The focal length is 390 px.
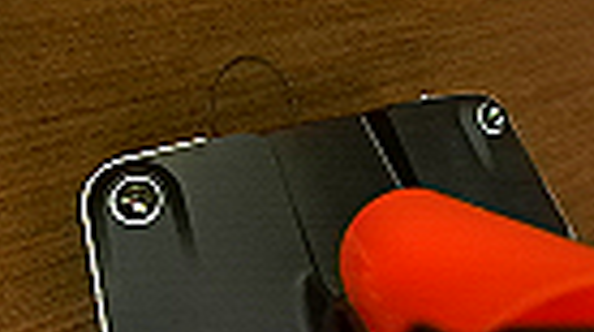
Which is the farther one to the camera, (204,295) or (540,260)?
(204,295)

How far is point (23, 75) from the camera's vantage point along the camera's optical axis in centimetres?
70.5

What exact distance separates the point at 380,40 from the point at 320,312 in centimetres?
68.5

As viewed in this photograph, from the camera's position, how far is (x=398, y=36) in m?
0.93

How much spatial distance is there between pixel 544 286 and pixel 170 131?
74.6 cm

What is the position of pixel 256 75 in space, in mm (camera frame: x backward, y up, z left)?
(-823, 193, 87)

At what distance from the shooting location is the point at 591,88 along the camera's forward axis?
1.07 metres

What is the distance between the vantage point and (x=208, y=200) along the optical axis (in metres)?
0.47

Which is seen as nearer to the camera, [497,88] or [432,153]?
[432,153]

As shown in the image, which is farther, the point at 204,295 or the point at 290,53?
the point at 290,53

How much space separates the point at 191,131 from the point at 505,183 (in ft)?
1.83

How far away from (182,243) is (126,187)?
89 mm

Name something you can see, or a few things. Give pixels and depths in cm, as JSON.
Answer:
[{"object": "orange dish", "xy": [471, 260], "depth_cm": 12.0}]

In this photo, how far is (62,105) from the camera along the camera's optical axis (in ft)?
2.35

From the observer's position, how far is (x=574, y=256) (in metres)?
0.11

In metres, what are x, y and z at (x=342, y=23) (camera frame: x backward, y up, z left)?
(-0.897, 0.331, -0.105)

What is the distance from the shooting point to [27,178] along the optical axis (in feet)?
2.20

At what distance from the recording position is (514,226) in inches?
6.23
